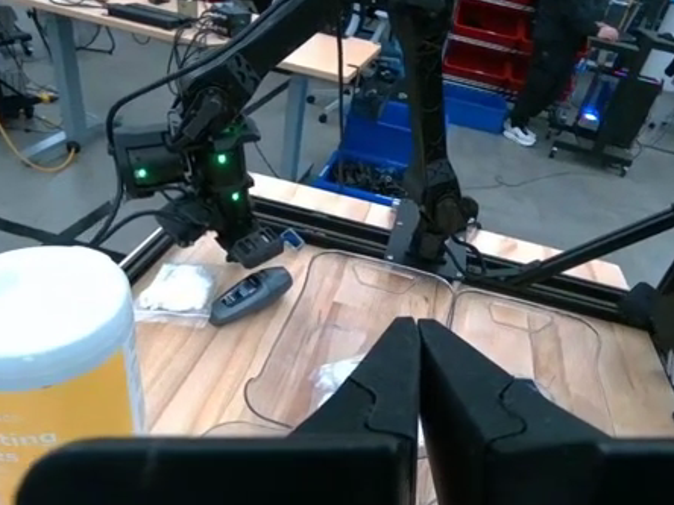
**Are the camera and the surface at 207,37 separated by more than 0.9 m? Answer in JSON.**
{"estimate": true}

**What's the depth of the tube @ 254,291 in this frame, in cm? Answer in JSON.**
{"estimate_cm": 62.3}

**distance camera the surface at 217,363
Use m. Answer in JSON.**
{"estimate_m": 0.560}

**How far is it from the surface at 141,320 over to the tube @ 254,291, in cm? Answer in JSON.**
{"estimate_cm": 13.4}

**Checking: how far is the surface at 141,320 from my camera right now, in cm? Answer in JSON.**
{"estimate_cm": 59.6}

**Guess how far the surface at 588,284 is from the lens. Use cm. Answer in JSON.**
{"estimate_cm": 77.1}

